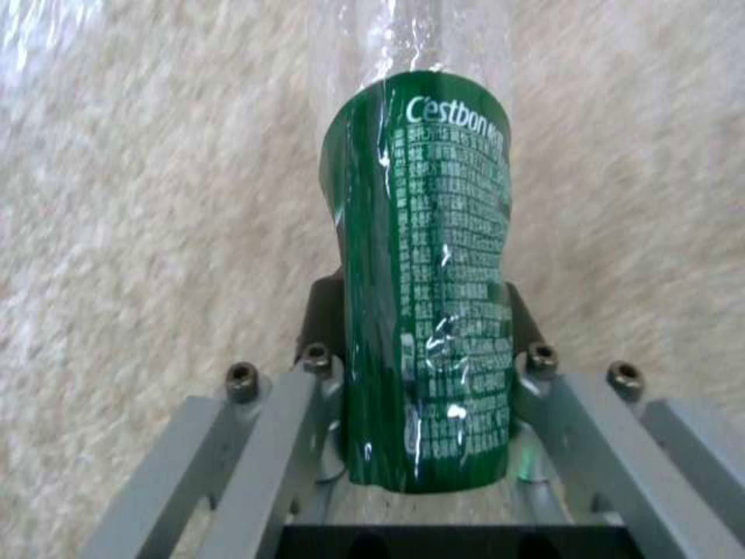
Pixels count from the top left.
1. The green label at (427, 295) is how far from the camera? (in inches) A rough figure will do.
From the viewpoint of this photo, the green label at (427, 295) is 3 inches away.
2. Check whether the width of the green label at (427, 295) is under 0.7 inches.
Nope.
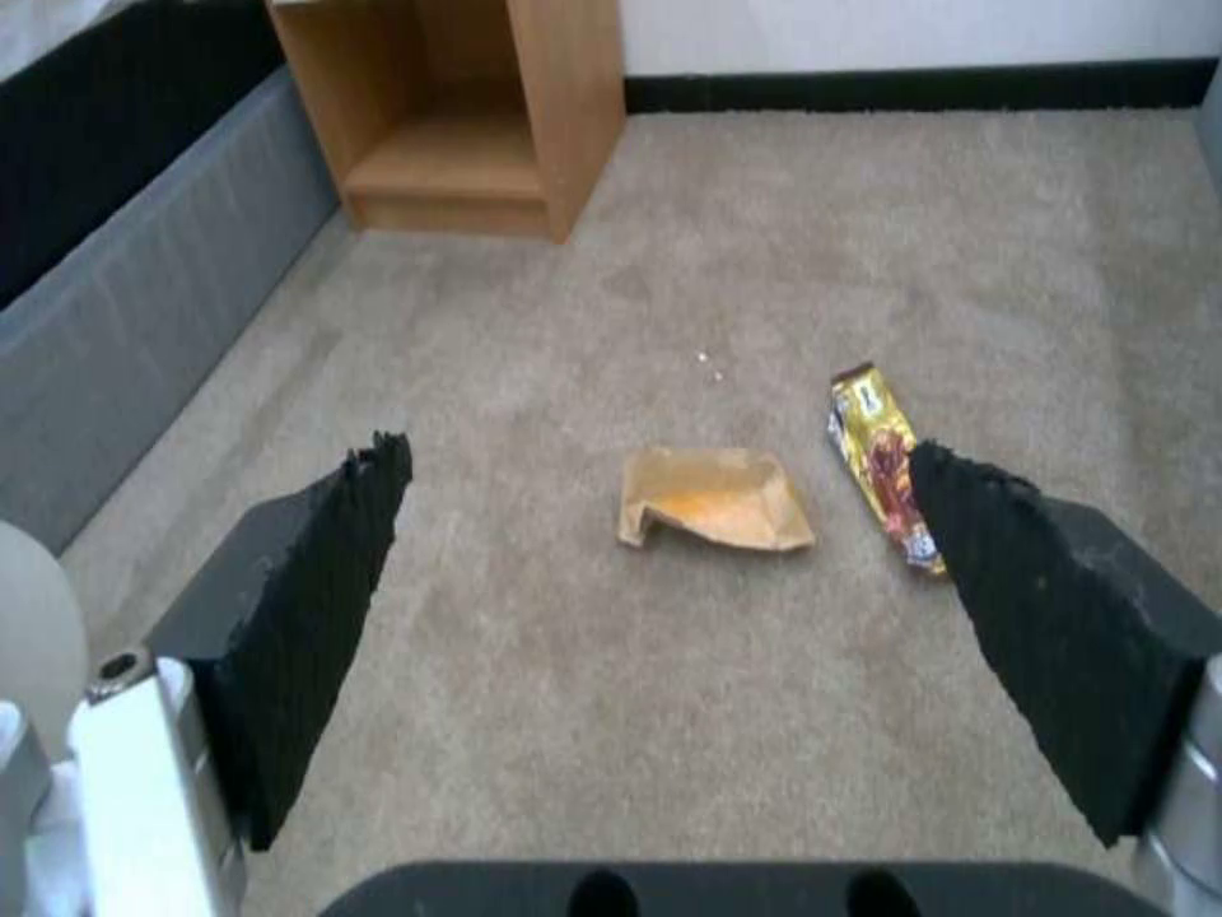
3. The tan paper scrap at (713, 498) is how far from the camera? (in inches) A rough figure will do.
From the viewpoint of this photo, the tan paper scrap at (713, 498) is 22 inches away.
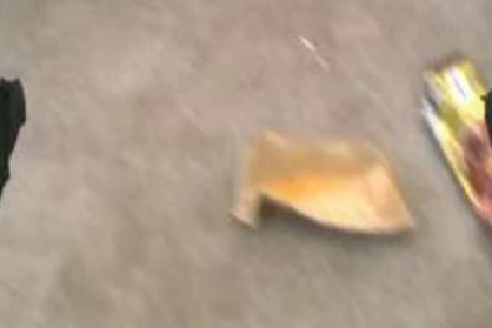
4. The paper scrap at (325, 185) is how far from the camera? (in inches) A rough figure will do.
From the viewpoint of this photo, the paper scrap at (325, 185) is 23 inches away.
